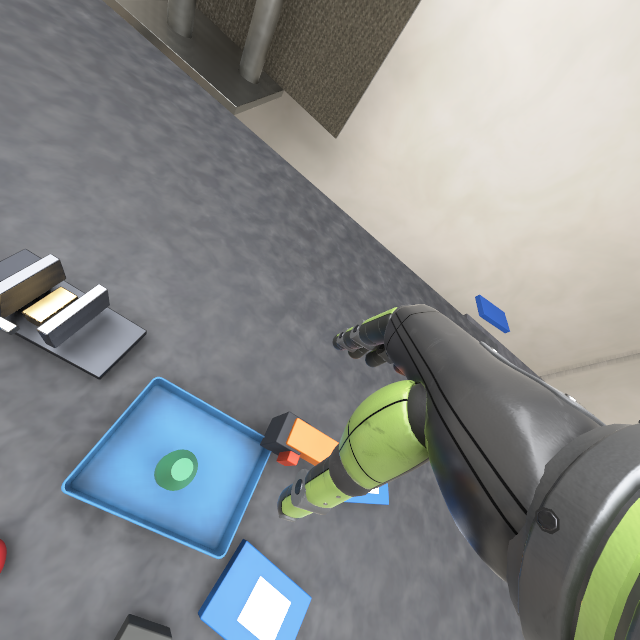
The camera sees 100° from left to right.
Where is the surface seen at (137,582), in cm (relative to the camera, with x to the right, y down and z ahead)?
(-23.2, 33.4, 33.8)

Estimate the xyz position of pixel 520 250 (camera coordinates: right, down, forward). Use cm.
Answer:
(124.2, -43.1, 164.7)

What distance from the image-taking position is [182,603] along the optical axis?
351 millimetres

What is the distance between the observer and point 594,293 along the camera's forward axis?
168.0 centimetres

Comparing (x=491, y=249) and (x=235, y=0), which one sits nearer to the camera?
(x=235, y=0)

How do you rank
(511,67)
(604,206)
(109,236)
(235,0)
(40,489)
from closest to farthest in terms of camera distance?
(40,489) → (109,236) → (235,0) → (511,67) → (604,206)

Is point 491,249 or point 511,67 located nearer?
point 511,67

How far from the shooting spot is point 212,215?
25.70 inches

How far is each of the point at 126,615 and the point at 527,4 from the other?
6.569ft

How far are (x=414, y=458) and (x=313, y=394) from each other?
513 millimetres

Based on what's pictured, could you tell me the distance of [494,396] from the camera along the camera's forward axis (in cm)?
7.0

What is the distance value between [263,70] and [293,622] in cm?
168.0

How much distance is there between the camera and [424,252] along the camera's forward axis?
1.866m

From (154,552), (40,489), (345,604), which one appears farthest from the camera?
(345,604)

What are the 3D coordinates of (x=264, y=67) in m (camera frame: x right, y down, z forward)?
(-0.233, -1.061, 1.117)

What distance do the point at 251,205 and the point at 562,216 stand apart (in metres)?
1.694

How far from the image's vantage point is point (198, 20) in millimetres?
1041

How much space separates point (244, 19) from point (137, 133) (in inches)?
32.71

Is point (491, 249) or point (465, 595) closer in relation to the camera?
point (465, 595)

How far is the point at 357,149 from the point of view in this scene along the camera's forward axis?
1557 millimetres

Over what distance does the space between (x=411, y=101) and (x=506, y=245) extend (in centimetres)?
99.7

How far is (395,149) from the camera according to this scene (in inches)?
58.81

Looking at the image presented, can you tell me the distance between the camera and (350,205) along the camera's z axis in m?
1.806
